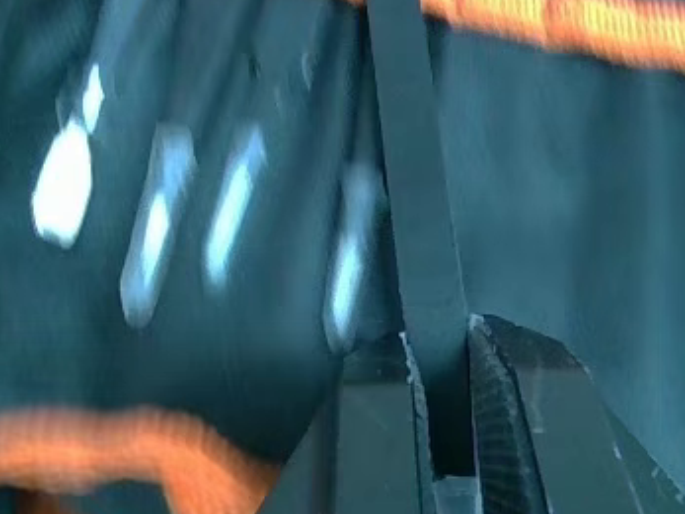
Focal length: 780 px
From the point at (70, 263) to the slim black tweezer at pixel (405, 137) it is 5 cm.
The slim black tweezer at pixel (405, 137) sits 12 cm from the camera.
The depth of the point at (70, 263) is 12 cm.
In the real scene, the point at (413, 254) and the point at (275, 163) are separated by 3 cm, point to point.
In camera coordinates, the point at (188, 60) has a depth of 13 cm.
